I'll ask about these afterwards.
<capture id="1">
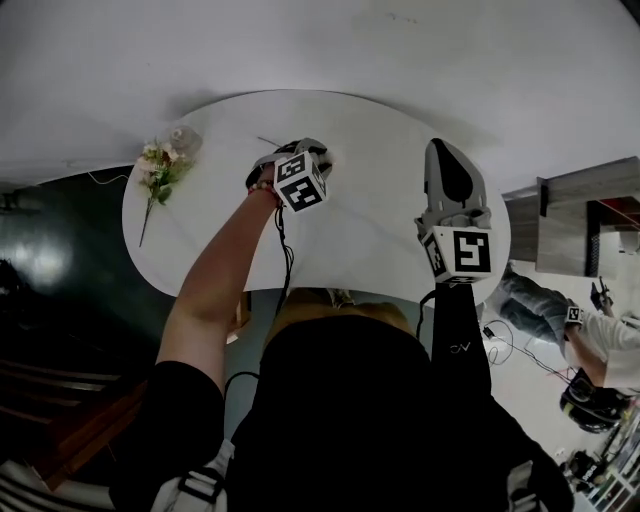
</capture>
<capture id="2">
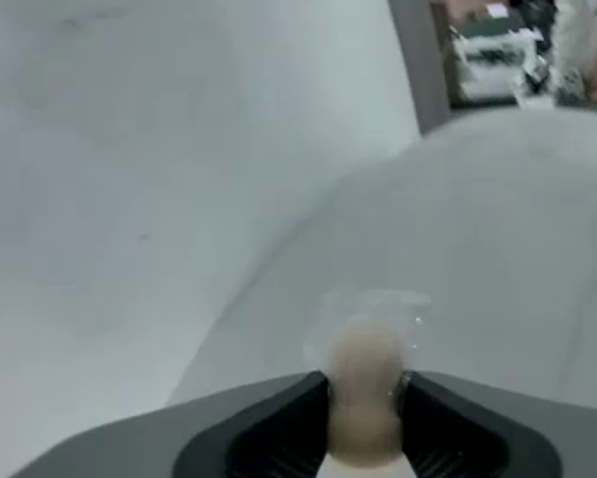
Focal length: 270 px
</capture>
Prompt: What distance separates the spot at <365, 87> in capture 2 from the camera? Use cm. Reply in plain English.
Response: The distance between the lens and the spot at <365, 87> in capture 2 is 59.4 centimeters.

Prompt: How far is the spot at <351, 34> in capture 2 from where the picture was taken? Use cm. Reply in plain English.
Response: Relative to the camera, the spot at <351, 34> in capture 2 sits at a depth of 53.4 centimeters.

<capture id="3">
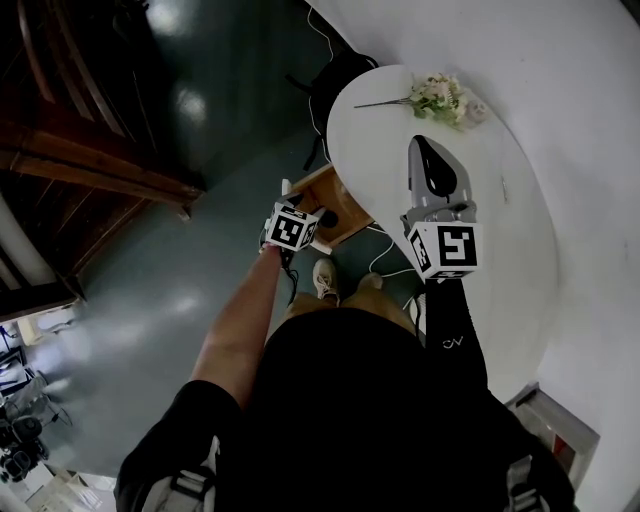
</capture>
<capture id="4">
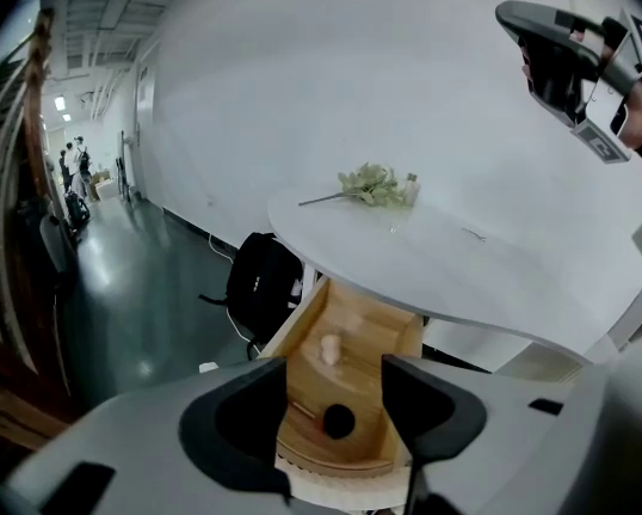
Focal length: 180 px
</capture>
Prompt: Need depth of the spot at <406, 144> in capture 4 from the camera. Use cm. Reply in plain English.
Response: The estimated depth of the spot at <406, 144> in capture 4 from the camera is 55.3 centimeters.

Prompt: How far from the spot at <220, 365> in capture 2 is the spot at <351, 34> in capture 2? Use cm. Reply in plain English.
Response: The real-world distance between the spot at <351, 34> in capture 2 and the spot at <220, 365> in capture 2 is approximately 69.8 centimeters.

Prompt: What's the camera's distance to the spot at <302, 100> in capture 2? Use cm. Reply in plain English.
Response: The spot at <302, 100> in capture 2 has a depth from the camera of 41.1 centimeters.

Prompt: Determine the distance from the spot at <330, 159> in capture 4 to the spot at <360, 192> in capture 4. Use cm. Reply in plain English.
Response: The spot at <360, 192> in capture 4 lies at a distance from the spot at <330, 159> in capture 4 of about 40.9 centimeters.

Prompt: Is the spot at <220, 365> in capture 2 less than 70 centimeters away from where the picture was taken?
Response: Yes

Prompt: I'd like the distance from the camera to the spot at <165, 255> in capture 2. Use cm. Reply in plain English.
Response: The spot at <165, 255> in capture 2 is at a depth of 25.9 centimeters.

